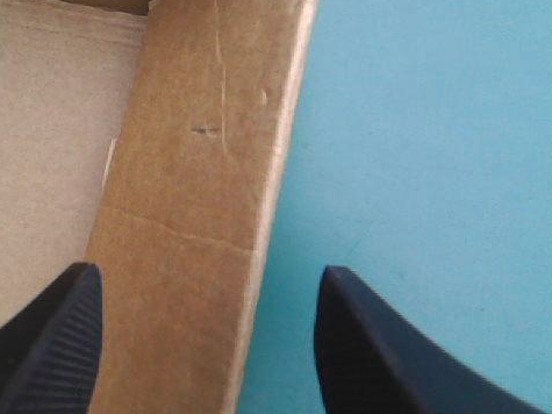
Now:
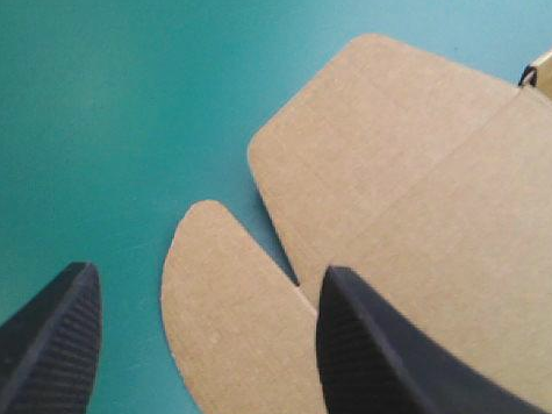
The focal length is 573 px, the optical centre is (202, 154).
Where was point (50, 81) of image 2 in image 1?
out of view
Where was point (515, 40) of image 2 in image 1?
out of view
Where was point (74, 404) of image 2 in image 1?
on the gripper
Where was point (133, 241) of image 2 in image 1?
out of view
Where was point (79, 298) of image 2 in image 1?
on the gripper
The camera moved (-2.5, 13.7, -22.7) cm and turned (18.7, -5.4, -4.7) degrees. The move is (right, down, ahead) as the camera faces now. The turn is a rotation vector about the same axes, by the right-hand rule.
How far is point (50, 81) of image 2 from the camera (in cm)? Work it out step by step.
Match in image 1: out of view, so can't triangulate
Depth ≈ 49.7 cm
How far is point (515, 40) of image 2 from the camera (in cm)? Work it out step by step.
Match in image 1: out of view, so can't triangulate
Depth ≈ 44.9 cm
